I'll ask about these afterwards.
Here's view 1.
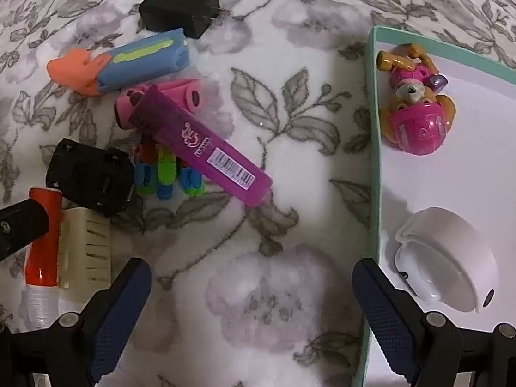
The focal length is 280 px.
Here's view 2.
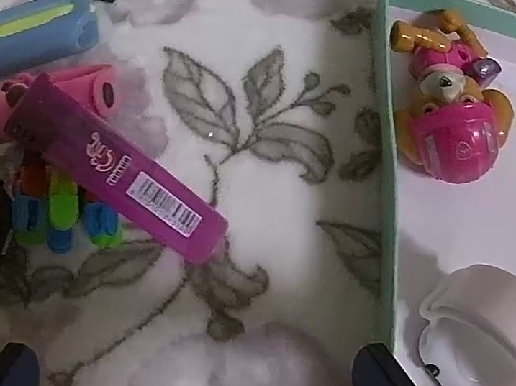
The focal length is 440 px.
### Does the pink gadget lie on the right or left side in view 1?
left

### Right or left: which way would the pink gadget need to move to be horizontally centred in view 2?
right

